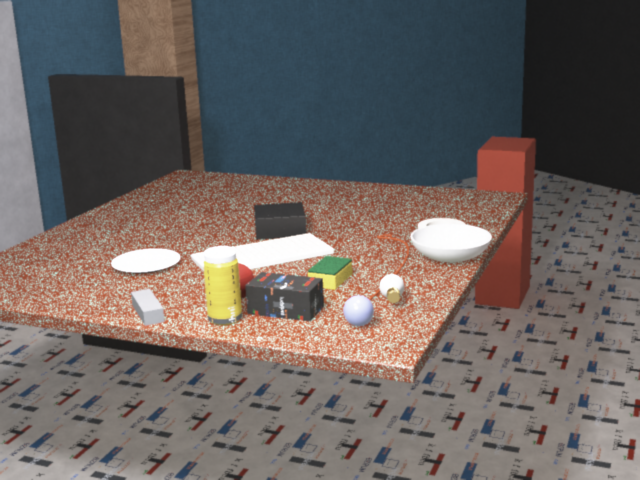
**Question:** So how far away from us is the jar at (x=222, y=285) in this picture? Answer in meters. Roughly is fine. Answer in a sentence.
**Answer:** Looking through the camera, the jar at (x=222, y=285) is about 1.7 m away.

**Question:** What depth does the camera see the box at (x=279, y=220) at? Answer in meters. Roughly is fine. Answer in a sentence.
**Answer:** The camera is separated from the box at (x=279, y=220) by 2.2 m.

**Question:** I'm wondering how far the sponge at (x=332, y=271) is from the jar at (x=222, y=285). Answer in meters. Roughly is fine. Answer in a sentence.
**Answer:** The real-world distance between the jar at (x=222, y=285) and the sponge at (x=332, y=271) is approximately 0.3 m.

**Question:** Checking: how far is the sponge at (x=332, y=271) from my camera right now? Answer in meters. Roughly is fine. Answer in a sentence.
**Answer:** The range from the camera to the sponge at (x=332, y=271) is 1.9 m.

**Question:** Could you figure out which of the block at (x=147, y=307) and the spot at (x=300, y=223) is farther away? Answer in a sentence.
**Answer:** Comparing the spot at (x=300, y=223) and the block at (x=147, y=307), the more distant object is the spot at (x=300, y=223).

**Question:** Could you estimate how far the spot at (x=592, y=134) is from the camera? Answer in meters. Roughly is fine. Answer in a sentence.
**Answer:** Measured from the camera, the spot at (x=592, y=134) is 5.2 m away.

